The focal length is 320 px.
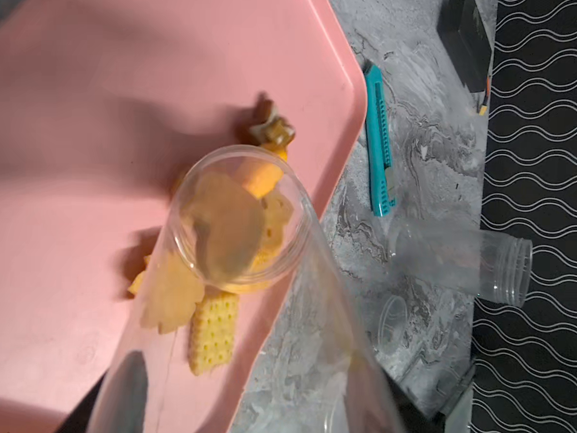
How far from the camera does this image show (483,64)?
19.54 inches

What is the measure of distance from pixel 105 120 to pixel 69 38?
36 mm

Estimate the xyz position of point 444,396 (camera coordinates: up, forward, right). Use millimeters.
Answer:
(-285, 615, 260)

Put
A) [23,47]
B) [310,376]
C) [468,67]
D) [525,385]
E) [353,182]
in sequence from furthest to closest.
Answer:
[525,385], [468,67], [353,182], [310,376], [23,47]

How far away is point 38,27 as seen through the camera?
12.0 centimetres

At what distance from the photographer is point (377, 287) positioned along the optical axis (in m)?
0.388

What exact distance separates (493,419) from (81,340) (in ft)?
2.763

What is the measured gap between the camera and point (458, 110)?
52.4 cm

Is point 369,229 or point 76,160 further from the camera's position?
point 369,229

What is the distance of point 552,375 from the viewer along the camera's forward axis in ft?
2.215

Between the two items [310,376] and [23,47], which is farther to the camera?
[310,376]

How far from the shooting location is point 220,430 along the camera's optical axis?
224 millimetres

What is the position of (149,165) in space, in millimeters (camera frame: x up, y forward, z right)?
(26, 165, -75)

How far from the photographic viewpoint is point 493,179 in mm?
706

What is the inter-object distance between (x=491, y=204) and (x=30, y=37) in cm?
78.7

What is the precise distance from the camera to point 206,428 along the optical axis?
215mm

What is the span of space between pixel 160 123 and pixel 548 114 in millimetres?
733

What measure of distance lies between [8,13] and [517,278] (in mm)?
416

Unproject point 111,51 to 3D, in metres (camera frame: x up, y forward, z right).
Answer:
(0.075, 0.143, -0.086)

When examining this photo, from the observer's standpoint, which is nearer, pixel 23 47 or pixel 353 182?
pixel 23 47

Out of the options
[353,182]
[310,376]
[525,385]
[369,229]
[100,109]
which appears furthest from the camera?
[525,385]

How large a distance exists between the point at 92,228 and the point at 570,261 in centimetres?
77.0

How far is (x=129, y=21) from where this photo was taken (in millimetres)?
147
